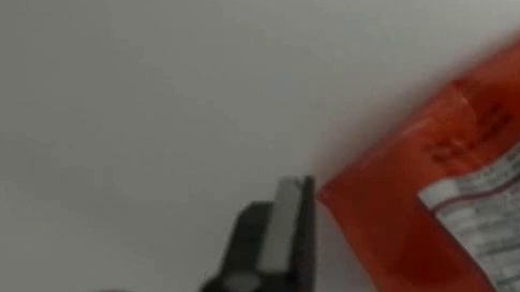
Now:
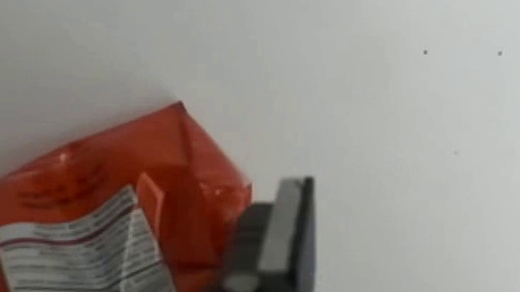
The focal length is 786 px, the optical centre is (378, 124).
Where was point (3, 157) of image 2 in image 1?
[375, 105]
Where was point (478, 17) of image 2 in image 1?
out of view
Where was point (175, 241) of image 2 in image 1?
out of view
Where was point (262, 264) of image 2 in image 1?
on the gripper
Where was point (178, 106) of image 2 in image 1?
out of view
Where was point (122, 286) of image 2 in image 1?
out of view
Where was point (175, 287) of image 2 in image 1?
out of view
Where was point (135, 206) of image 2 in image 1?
out of view
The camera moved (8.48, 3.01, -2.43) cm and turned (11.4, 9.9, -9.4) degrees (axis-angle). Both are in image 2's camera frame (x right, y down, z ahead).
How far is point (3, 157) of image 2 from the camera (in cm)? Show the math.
In image 1: (375, 105)
Lens distortion: small
Without the rotation = (375, 105) rotated by (-11.4, -9.9, 9.4) degrees = (227, 252)
Parallax in x = 227 − 3 = 224 px
Pixels from centre = 227 − 378 = -151 px
Depth = (focal length × move right − pixels from centre × move ahead) ÷ parallax = (786 × 8.48 − (-151) × (-2.43)) ÷ 224 = (6665.28 − 366.93) ÷ 224 = 6298.35 ÷ 224 = 28.1 cm
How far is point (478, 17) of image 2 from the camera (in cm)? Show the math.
In image 1: out of view, so can't triangulate
Estimated depth ≈ 31.9 cm
